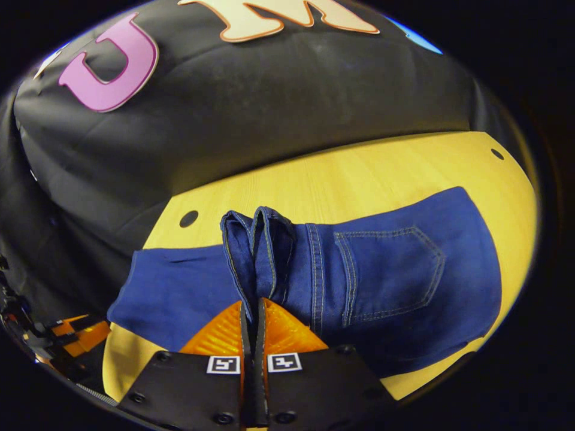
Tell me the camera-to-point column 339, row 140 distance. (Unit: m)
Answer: Roughly 0.412 m.
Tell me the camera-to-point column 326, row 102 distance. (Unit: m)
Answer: Roughly 0.327 m.
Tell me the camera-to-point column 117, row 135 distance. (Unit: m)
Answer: Roughly 0.294 m.
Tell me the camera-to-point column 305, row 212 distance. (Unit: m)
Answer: Roughly 0.324 m.
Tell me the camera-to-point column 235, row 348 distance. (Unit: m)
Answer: Roughly 0.070 m.
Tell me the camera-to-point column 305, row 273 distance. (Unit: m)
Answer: Roughly 0.173 m.
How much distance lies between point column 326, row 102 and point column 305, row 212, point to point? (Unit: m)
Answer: Roughly 0.263 m.
